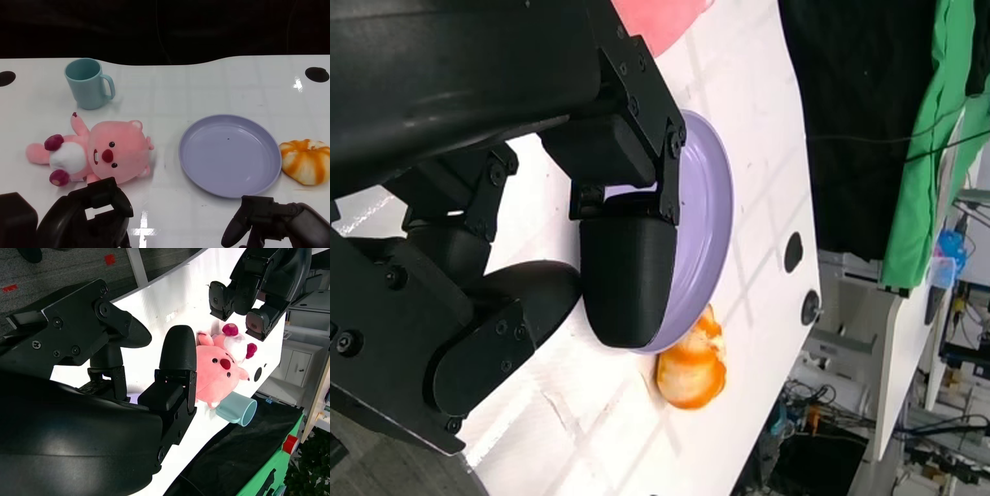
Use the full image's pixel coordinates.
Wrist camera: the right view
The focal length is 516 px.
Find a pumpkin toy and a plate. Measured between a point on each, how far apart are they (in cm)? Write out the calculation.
Pumpkin toy: at (692, 365), depth ≈ 45.5 cm
Plate: at (707, 197), depth ≈ 47.2 cm
Gap across the image ≈ 15.1 cm
Depth gap = 47.2 - 45.5 = 1.7 cm
Total distance = √(gap across the image² + depth gap²) = √(15.1² + 1.7²) = 15.2 cm
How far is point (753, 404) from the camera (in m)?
0.682
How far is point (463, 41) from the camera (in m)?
0.068
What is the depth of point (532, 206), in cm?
32.4
